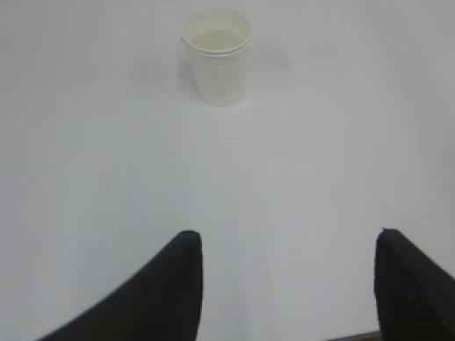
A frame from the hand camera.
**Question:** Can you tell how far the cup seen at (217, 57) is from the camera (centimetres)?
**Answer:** approx. 41.3 centimetres

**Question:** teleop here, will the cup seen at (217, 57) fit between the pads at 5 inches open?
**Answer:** yes

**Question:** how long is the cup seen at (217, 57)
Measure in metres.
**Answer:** approx. 0.101 metres

